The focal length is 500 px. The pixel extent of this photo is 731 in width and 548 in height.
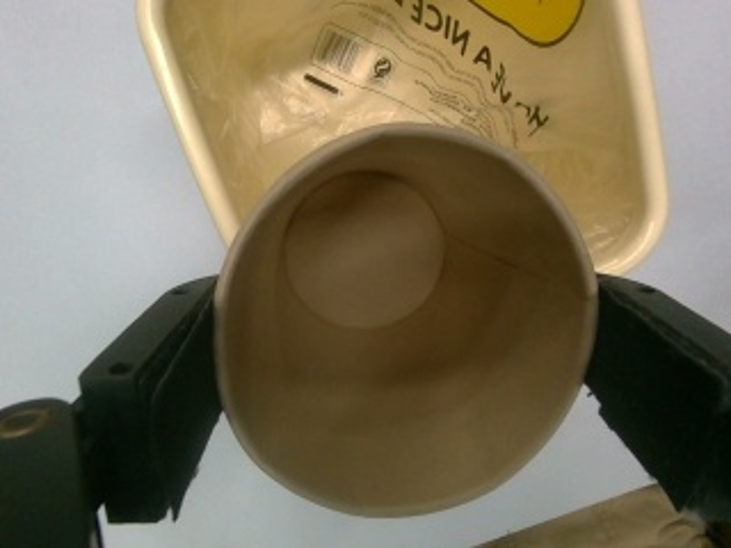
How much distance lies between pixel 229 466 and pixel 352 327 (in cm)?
23.2

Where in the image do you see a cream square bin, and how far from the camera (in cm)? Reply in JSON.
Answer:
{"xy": [174, 113], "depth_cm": 15.9}

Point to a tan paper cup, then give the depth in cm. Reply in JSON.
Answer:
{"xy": [405, 343], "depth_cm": 16.4}

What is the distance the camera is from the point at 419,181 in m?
0.15

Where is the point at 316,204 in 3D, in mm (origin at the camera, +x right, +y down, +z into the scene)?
(-17, -24, 168)

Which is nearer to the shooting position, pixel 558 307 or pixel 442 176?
pixel 558 307

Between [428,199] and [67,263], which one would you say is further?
[67,263]

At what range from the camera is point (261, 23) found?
0.26m

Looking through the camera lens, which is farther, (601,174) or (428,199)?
(601,174)

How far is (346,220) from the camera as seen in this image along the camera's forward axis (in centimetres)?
16.9

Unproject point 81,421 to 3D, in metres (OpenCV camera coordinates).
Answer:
(-0.037, 0.019, 0.064)

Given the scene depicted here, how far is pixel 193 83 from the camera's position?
0.549 feet

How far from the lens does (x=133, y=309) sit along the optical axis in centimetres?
31.2

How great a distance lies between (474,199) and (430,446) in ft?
0.19

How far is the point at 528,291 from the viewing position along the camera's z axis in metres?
0.12

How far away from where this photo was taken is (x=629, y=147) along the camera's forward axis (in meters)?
0.18

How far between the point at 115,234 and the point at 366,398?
0.757ft

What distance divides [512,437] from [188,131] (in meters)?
0.13

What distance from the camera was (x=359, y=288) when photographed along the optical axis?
0.569 feet
